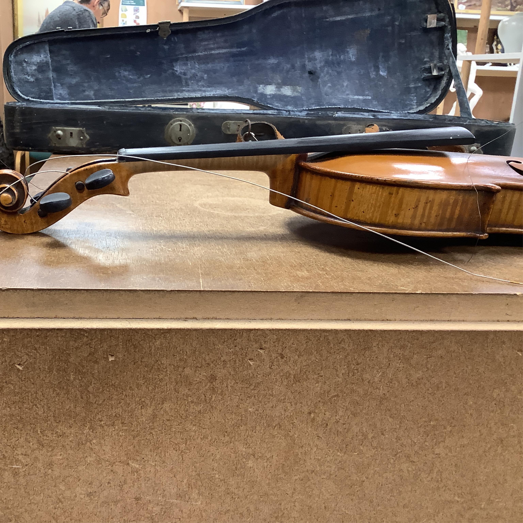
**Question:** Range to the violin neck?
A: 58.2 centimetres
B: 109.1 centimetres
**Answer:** A: 58.2 centimetres

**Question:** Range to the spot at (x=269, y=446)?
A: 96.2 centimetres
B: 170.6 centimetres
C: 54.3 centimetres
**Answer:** C: 54.3 centimetres

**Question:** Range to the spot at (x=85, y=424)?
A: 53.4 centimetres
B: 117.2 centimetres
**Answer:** A: 53.4 centimetres

